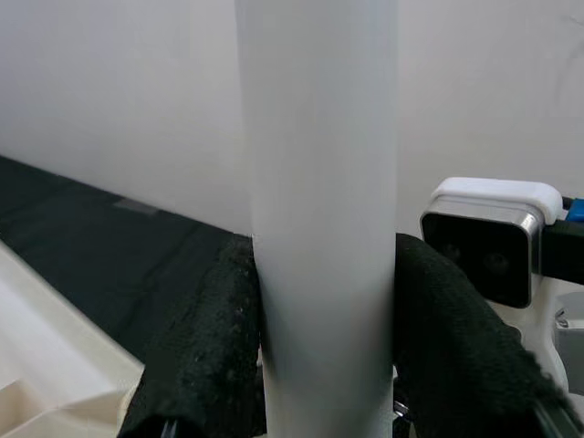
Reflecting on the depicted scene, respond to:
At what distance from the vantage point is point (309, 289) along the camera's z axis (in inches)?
2.96

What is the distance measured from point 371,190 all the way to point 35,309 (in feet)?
1.005

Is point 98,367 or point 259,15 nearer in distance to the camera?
point 259,15

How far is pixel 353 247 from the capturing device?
2.90 inches

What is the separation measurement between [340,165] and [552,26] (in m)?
0.485

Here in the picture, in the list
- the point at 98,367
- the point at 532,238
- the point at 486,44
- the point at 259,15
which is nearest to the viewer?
the point at 259,15

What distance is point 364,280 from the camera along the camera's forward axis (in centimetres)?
7.5

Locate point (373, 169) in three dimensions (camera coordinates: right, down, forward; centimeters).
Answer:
(1.5, -1.0, 7.3)

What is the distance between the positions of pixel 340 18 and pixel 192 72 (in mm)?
458

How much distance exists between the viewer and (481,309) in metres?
0.063

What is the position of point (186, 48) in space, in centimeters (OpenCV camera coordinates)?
(-13.6, -21.4, 46.4)

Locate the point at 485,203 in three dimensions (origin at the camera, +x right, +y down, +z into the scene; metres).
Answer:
(0.072, -0.006, 0.140)

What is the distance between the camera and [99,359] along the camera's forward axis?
9.96 inches

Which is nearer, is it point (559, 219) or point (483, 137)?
point (559, 219)

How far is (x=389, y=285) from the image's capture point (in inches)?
3.13

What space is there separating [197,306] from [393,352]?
0.153ft

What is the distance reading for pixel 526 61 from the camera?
426 millimetres

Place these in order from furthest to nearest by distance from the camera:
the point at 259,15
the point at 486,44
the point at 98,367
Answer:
the point at 486,44 > the point at 98,367 > the point at 259,15

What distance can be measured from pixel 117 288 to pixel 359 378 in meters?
0.345

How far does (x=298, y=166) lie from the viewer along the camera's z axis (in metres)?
0.071

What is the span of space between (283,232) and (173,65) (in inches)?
18.48

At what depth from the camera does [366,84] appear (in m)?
0.069
